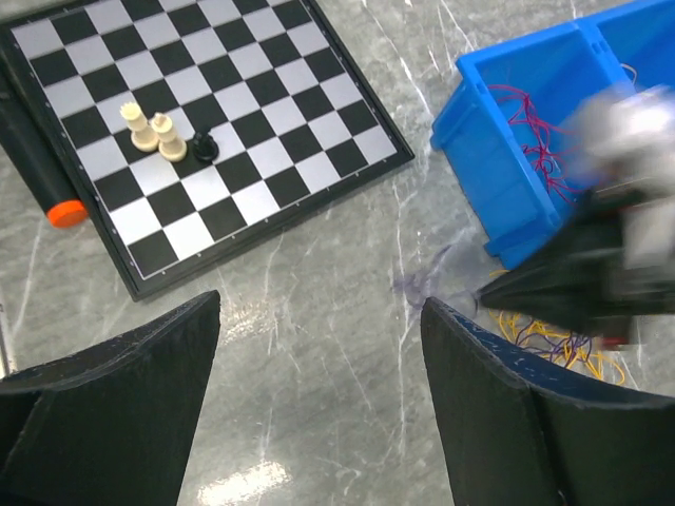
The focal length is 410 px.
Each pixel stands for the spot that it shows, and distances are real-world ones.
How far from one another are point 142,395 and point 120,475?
1.6 centimetres

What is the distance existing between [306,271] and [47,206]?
0.794 ft

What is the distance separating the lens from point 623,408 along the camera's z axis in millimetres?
44

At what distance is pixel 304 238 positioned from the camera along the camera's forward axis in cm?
42.9

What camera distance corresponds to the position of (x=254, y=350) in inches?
15.63

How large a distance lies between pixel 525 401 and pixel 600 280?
8.03 inches

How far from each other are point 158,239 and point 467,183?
1.072 feet

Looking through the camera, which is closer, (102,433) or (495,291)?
(102,433)

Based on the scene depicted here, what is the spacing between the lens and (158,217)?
38.8 centimetres

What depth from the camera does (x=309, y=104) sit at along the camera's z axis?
440mm

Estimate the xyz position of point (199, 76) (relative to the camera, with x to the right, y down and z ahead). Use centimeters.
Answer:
(-14.1, -18.6, 42.6)

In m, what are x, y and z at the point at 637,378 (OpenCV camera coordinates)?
(0.338, 0.138, 0.458)

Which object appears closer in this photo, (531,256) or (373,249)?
(531,256)

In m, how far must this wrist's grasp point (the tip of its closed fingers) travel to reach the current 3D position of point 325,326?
0.27

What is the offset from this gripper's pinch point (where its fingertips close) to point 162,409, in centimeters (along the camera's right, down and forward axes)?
(-3.7, 2.1, -4.7)

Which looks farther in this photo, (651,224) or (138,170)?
(138,170)

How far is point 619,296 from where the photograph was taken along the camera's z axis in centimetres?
21.8

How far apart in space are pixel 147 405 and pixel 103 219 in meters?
0.34

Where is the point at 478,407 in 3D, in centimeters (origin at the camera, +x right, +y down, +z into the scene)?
(3.1, 3.3, 9.0)

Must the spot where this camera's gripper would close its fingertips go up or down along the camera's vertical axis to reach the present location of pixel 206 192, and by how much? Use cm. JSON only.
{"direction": "up", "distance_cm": 7.9}

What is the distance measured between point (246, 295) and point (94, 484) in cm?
33.4

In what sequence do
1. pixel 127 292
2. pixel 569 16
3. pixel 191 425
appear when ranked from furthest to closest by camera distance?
pixel 569 16, pixel 127 292, pixel 191 425

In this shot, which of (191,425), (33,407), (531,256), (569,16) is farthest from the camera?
(569,16)

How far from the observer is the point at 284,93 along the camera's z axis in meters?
0.44

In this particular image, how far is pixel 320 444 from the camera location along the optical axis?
0.39 m

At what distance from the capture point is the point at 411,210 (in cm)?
45.7

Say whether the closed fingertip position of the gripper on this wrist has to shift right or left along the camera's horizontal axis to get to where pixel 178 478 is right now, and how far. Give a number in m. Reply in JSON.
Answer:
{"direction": "left", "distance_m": 0.038}
